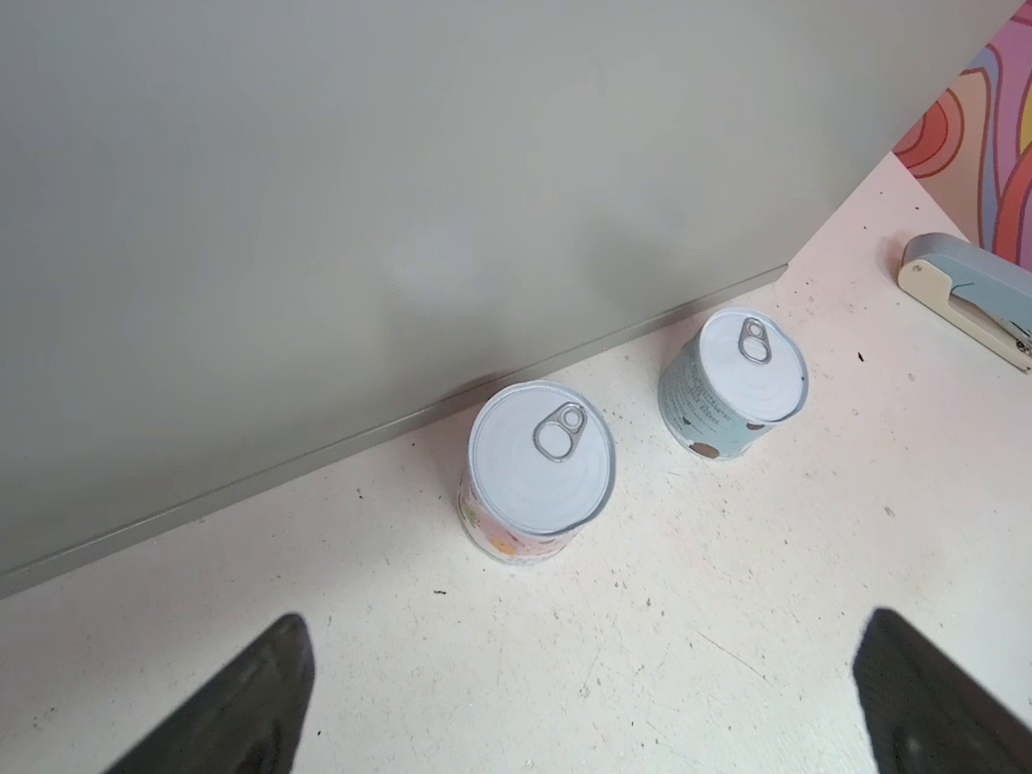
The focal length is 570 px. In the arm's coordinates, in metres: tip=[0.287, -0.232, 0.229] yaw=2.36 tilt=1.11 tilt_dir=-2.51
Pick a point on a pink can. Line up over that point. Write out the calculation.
Pink can: at (538, 467)
Spot straight below the gripper: (435, 719)
Gap right in the picture: about 0.029 m
Gap up in the picture: about 0.094 m
Picture right, in the arm's axes = (cos(yaw), sin(yaw)) = (cos(2.36), sin(2.36)) = (-0.710, 0.704)
Picture up, in the arm's axes = (-sin(yaw), cos(yaw)) = (-0.704, -0.710)
Move = gap right * picture right + gap up * picture up = 0.029 * (-0.710, 0.704) + 0.094 * (-0.704, -0.710) = (-0.087, -0.046) m
Goal = tip + move = (0.287, -0.232) + (-0.087, -0.046) = (0.200, -0.278) m
Length of the move = sqrt((-0.087)^2 + (-0.046)^2) = 0.098 m
Lined up to begin with (within 0.02 m)? 0.098 >= 0.02, so no
